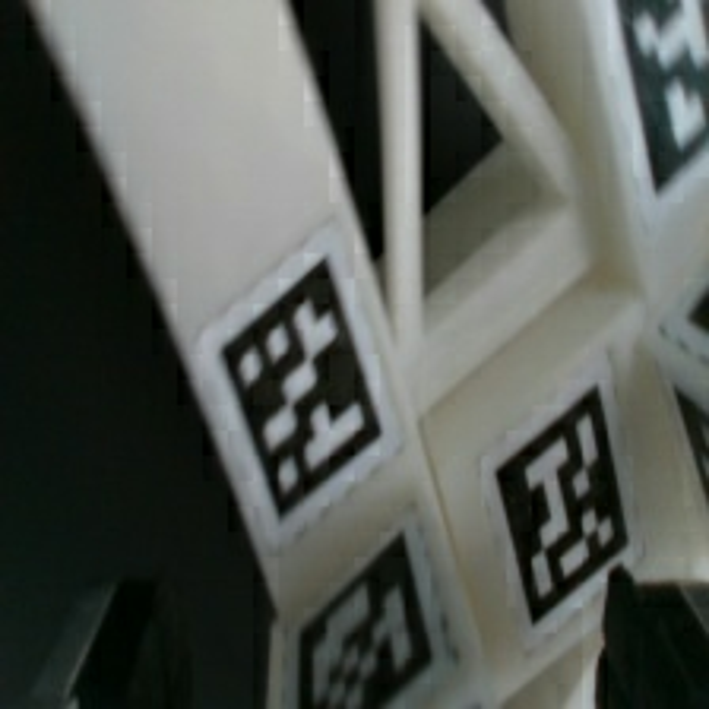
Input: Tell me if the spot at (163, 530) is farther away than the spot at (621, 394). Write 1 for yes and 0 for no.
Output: 1
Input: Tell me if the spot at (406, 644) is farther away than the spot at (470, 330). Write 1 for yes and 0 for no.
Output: 0
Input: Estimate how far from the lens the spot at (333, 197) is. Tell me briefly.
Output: Depth: 0.082m.
